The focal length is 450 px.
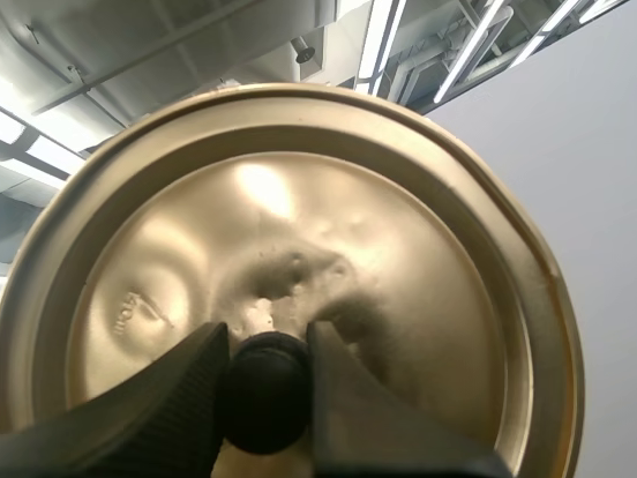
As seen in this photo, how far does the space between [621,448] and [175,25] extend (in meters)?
1.287

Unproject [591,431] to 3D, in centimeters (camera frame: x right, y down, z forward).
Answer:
(22.9, 16.2, 37.8)

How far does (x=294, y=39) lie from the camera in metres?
1.437

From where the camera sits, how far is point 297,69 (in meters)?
1.593

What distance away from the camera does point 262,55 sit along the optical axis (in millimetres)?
1428

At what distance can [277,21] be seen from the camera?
132.1 centimetres

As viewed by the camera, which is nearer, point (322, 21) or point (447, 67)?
point (322, 21)

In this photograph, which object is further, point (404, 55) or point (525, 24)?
point (525, 24)

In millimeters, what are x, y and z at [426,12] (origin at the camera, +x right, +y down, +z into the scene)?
(436, -919, 1790)

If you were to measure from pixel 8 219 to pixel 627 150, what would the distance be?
7.821 feet

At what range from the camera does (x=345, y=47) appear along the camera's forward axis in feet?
5.759

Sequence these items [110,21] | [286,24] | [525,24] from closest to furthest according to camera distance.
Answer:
[110,21], [286,24], [525,24]

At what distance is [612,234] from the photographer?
0.394 metres

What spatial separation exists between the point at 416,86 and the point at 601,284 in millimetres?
1903

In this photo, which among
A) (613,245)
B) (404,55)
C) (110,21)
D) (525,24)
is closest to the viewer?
(613,245)

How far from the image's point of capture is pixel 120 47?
3.908 feet

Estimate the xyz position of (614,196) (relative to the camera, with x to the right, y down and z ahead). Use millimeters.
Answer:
(264, -38, 397)

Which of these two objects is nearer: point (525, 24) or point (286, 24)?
point (286, 24)

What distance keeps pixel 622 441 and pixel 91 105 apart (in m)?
1.455

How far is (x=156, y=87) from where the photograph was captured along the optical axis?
1368mm

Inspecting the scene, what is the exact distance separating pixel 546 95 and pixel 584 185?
0.089 m

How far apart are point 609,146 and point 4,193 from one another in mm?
2376

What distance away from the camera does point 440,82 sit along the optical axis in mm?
2158
